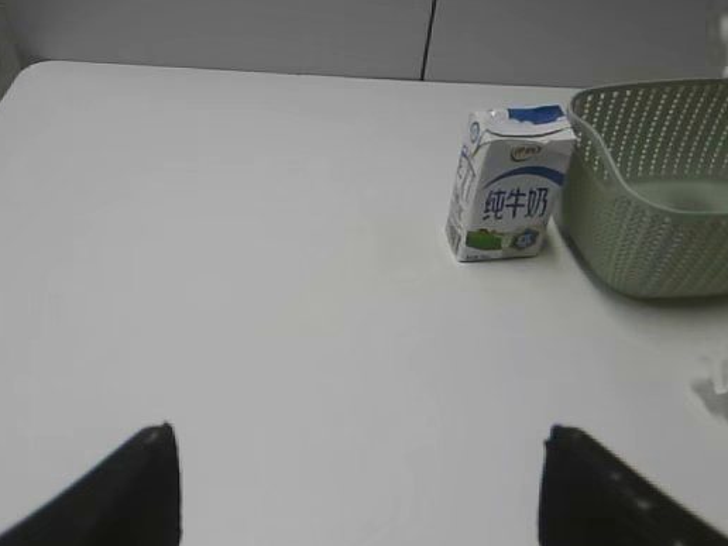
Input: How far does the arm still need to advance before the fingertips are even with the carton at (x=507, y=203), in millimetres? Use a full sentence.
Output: The fingertips would draw even with the carton at (x=507, y=203) after a forward move of 351 millimetres.
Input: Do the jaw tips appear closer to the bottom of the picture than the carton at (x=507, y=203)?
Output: Yes.
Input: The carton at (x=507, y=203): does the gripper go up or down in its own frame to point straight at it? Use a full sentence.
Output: In the gripper's own frame, the vertical direction toward the carton at (x=507, y=203) is down.
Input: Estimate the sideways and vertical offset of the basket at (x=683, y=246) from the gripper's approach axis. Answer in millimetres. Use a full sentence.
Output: The in-plane displacement from the gripper axis to the basket at (x=683, y=246) amounts to 198 millimetres right and 51 millimetres down.
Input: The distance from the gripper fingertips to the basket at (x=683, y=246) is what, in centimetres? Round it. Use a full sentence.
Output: The basket at (x=683, y=246) lies roughly 36 centimetres from the fingertips.
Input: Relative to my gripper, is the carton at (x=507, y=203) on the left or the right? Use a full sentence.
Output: The carton at (x=507, y=203) lies to the gripper's right.
